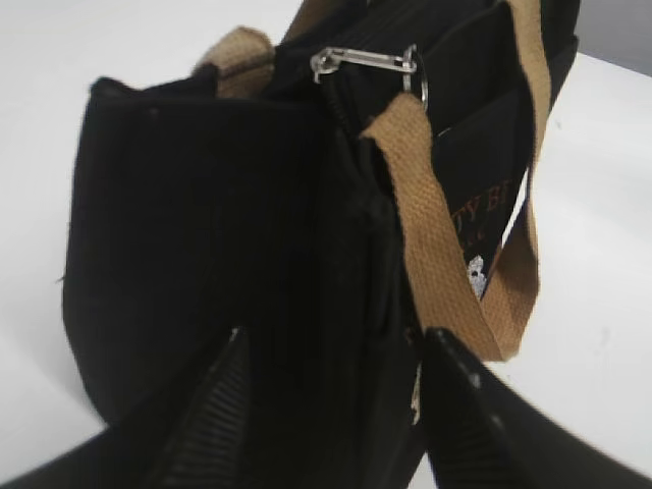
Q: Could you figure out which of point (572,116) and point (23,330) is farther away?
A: point (572,116)
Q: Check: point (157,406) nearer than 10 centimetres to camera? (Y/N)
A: Y.
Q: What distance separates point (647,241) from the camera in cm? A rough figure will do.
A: 33
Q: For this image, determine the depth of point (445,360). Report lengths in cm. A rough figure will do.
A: 10
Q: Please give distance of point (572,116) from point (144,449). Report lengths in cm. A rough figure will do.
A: 43
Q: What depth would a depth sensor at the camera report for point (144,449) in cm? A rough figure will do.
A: 7
